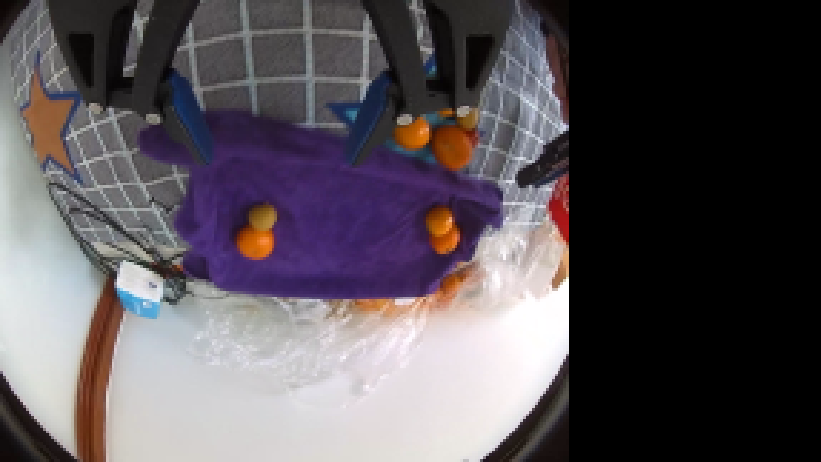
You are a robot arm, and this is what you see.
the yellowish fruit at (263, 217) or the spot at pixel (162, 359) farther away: the spot at pixel (162, 359)
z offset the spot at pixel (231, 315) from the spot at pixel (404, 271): 61 mm
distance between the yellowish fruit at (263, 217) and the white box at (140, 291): 267 mm
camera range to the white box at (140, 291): 299 mm
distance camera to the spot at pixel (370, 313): 339 mm
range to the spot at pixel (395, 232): 238 mm
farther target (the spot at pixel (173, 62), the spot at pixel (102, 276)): the spot at pixel (102, 276)
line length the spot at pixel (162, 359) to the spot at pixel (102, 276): 256 mm
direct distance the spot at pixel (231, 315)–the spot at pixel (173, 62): 368 mm
